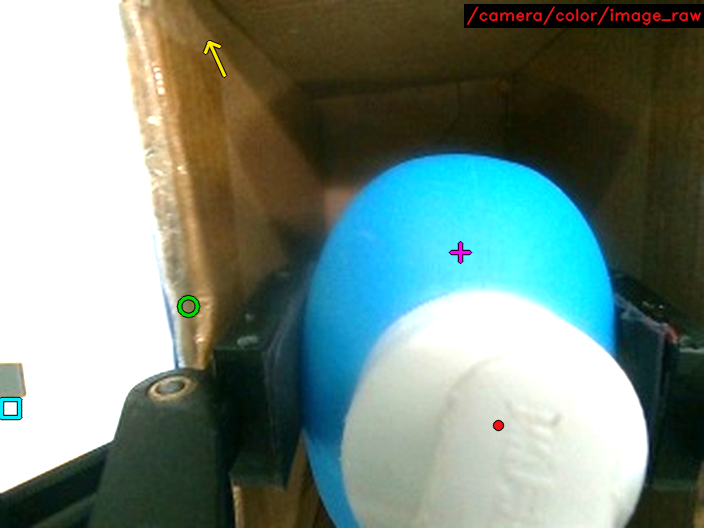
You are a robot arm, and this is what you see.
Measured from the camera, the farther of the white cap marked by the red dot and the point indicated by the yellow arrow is the point indicated by the yellow arrow.
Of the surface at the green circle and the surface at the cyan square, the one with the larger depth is the surface at the cyan square.
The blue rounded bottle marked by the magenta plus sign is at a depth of 0.07 meters.
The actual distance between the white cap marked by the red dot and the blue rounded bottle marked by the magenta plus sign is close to 0.03 meters.
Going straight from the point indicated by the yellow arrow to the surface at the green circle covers 0.05 meters.
